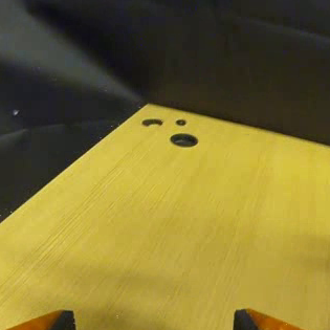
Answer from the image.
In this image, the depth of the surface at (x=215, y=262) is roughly three hundred ninety-four millimetres.
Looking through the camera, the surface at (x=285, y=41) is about five hundred thirty-eight millimetres away.
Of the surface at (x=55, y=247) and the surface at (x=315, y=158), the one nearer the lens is the surface at (x=55, y=247).
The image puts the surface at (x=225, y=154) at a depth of six hundred twenty-nine millimetres.
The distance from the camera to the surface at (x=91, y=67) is six hundred ninety-six millimetres.
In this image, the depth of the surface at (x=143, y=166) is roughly five hundred seventy-six millimetres.
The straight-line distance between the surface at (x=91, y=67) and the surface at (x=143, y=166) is two hundred ninety-nine millimetres.
